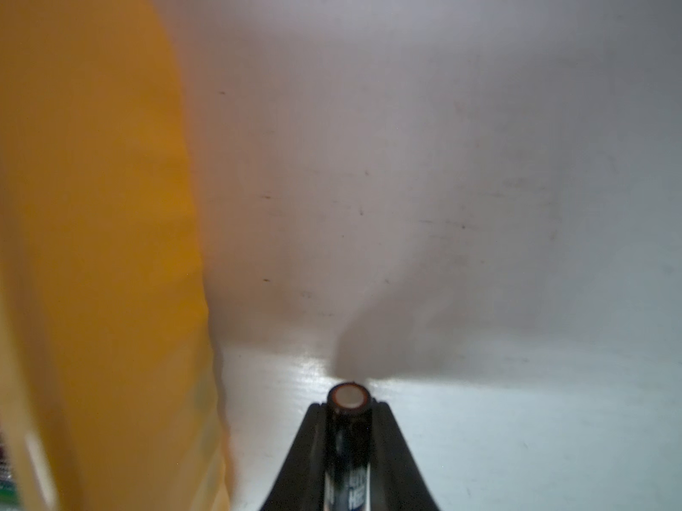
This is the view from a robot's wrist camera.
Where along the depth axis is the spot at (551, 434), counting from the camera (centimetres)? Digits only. 10.4
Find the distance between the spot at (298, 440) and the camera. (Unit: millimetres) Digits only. 76
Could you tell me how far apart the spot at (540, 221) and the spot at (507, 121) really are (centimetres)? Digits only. 3.0
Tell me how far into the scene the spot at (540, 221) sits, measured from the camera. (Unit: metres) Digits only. 0.087
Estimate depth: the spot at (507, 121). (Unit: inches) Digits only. 3.2
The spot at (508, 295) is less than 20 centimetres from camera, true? Yes
